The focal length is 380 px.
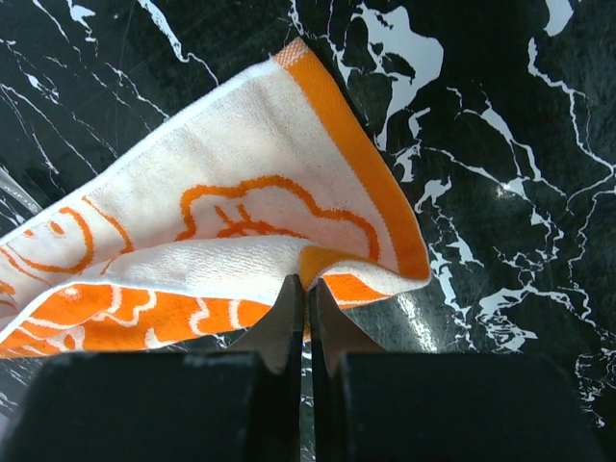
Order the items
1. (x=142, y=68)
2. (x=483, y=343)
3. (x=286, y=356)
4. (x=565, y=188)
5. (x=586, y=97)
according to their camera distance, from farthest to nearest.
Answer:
(x=483, y=343), (x=142, y=68), (x=565, y=188), (x=586, y=97), (x=286, y=356)

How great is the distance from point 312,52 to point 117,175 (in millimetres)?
142

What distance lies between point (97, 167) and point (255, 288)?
0.442 ft

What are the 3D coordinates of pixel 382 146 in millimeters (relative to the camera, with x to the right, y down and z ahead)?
(32, -40, 171)

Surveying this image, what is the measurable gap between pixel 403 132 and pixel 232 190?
9.6 centimetres

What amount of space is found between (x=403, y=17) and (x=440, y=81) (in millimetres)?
28

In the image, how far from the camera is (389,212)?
18.6 centimetres

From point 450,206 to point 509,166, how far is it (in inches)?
1.22

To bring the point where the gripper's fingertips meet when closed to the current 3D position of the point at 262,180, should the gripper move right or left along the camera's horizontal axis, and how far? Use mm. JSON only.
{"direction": "left", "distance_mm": 24}

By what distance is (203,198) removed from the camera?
0.22 metres

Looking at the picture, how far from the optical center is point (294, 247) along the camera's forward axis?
0.16m

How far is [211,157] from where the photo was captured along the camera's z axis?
0.20 m

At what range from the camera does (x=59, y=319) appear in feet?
0.98

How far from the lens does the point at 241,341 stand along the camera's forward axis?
8.3 centimetres

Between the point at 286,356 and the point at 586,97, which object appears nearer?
the point at 286,356

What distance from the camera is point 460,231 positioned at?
7.33 inches

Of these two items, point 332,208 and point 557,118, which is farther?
point 332,208

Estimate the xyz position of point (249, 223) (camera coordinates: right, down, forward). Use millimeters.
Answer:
(-35, -6, 214)

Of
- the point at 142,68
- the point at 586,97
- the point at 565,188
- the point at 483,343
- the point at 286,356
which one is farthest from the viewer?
the point at 483,343

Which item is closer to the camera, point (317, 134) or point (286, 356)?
point (286, 356)

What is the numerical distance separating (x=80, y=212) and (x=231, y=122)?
0.466 ft

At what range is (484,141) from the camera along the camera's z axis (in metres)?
0.16

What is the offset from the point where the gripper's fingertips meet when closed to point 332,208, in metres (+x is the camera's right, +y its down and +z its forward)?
(0.012, -0.033, 0.045)

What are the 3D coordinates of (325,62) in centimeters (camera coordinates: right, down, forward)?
(0.6, -7.2, 15.6)

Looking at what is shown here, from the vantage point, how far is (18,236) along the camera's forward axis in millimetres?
285

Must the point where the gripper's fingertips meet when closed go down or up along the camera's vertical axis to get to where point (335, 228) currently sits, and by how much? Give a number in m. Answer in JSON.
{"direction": "up", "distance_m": 0.023}

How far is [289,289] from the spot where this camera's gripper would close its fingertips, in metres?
0.02
